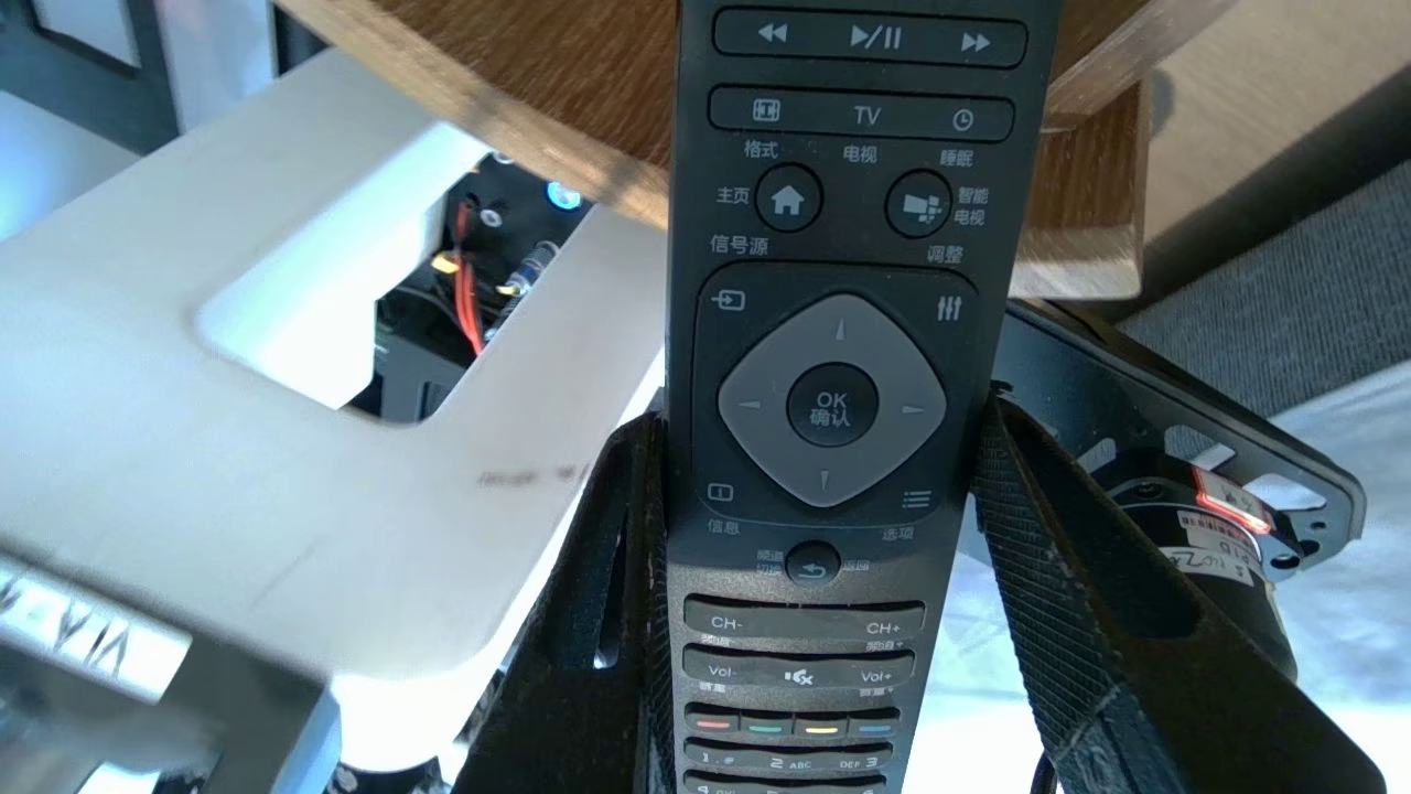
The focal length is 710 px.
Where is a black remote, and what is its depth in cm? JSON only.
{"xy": [860, 114], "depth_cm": 9.0}
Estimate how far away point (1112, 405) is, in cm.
33.2
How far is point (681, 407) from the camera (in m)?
0.10
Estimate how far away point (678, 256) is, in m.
0.10
